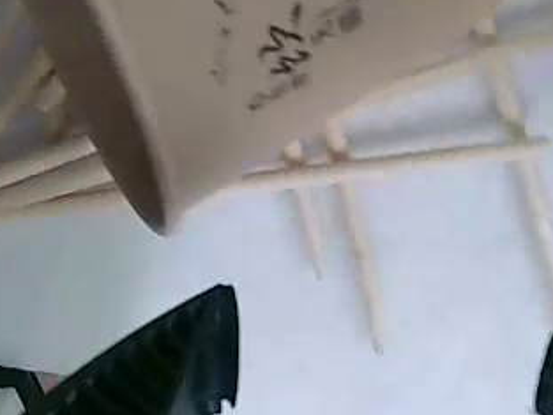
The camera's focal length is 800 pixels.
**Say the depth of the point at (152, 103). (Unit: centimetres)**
12.6 cm

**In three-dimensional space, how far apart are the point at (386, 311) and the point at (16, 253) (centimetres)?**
10.4 cm

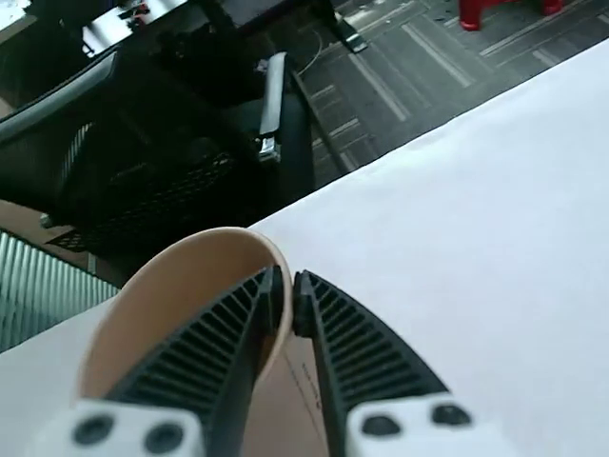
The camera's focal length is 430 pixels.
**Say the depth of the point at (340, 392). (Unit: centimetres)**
8.9 cm

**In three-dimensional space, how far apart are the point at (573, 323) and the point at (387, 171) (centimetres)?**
22.1 cm

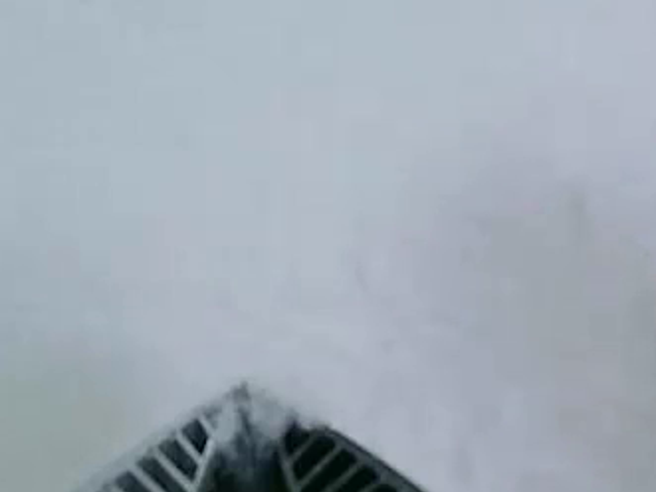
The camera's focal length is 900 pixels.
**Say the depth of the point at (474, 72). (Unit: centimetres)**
25.3 cm

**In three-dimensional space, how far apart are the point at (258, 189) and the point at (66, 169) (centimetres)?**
5.8 cm

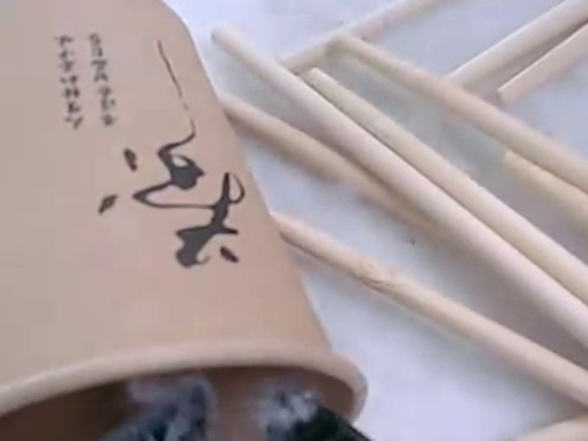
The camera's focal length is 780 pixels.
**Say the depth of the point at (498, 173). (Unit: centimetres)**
14.8 cm

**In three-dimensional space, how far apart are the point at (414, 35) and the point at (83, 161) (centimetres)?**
7.7 cm

